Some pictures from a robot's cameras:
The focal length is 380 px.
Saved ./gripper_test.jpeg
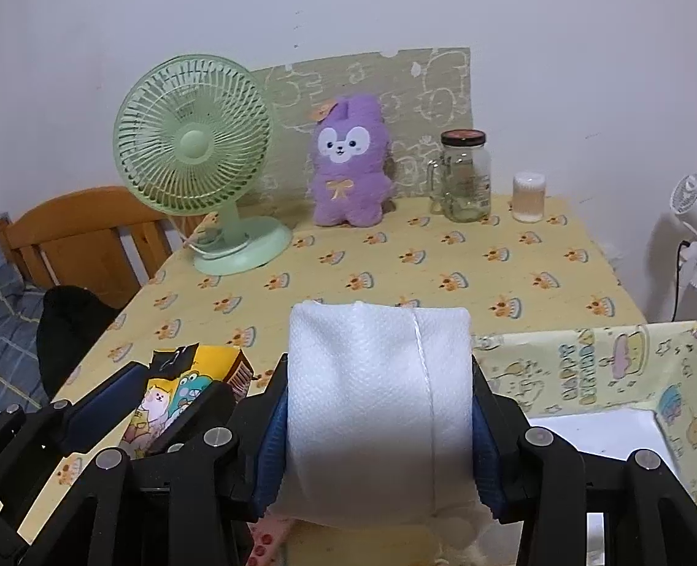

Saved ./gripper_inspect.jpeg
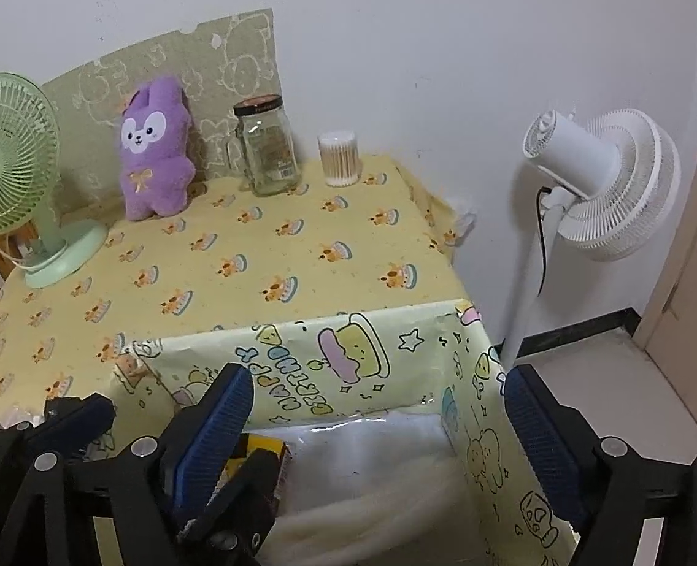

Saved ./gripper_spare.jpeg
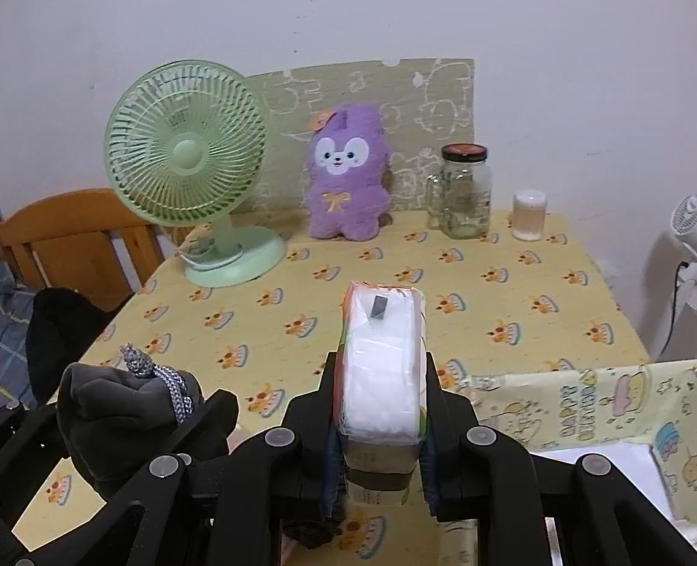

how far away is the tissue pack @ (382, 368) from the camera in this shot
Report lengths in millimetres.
It's 94 millimetres away.

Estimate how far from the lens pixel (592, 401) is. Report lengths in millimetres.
208 millimetres.

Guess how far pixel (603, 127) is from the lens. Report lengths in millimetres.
Its depth is about 525 millimetres.

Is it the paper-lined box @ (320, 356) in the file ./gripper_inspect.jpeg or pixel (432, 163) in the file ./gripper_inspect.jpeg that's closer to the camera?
I'd say the paper-lined box @ (320, 356) in the file ./gripper_inspect.jpeg.

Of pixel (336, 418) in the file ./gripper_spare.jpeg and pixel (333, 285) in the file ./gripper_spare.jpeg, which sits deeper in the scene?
I think pixel (333, 285) in the file ./gripper_spare.jpeg.

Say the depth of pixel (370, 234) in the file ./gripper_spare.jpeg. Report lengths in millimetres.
598 millimetres, roughly.

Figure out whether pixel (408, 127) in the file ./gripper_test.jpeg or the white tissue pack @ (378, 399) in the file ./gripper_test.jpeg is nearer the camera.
The nearer one is the white tissue pack @ (378, 399) in the file ./gripper_test.jpeg.

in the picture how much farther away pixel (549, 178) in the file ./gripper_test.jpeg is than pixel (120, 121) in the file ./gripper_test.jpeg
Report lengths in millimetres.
by 251 millimetres

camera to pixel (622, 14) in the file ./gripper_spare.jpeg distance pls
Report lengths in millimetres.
396 millimetres.

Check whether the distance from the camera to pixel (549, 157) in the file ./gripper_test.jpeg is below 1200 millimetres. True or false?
True.

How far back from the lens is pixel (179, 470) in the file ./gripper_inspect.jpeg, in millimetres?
70 millimetres or so.

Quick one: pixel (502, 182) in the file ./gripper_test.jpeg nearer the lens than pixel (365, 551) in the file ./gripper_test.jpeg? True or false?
False.

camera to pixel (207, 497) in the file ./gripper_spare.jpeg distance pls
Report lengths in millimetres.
About 67 millimetres from the camera.

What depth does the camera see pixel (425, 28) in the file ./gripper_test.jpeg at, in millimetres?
Roughly 514 millimetres from the viewpoint.

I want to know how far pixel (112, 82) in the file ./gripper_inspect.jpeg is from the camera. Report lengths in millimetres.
Roughly 485 millimetres from the viewpoint.

